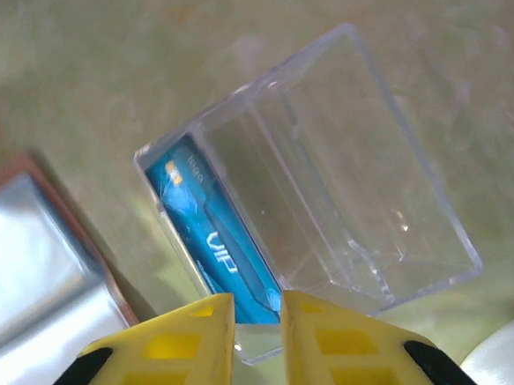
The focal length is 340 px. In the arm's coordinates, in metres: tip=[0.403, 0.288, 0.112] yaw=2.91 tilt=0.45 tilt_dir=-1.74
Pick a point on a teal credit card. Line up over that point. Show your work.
Teal credit card: at (218, 235)
Going straight down, the gripper lands at: (260, 262)
Error right in the picture: about -0.019 m
Error up in the picture: about 0.010 m
Picture right, in the arm's axes = (cos(yaw), sin(yaw)) = (cos(2.91), sin(2.91)) = (-0.973, 0.230)
Picture up, in the arm's axes = (-sin(yaw), cos(yaw)) = (-0.230, -0.973)
Move = error right * picture right + error up * picture up = -0.019 * (-0.973, 0.230) + 0.010 * (-0.230, -0.973) = (0.016, -0.014) m
Goal = tip + move = (0.403, 0.288) + (0.016, -0.014) = (0.419, 0.274) m
Length of the move = sqrt(0.016^2 + (-0.014)^2) = 0.021 m
Lined up already (within 0.02 m)? 0.021 >= 0.02, so no
